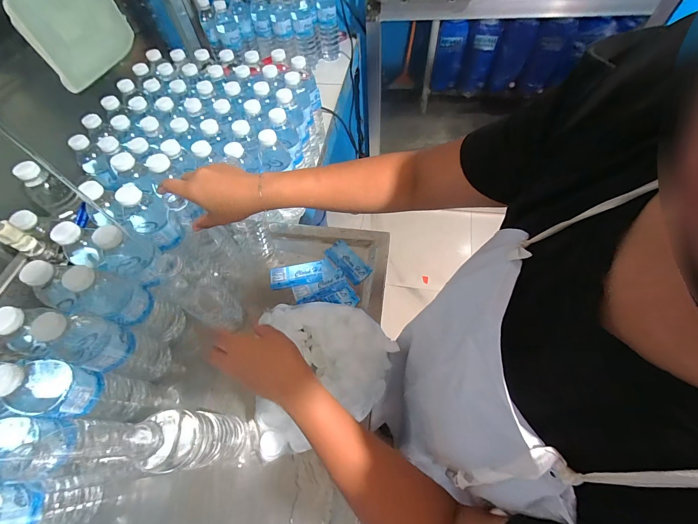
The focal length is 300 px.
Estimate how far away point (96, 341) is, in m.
0.393
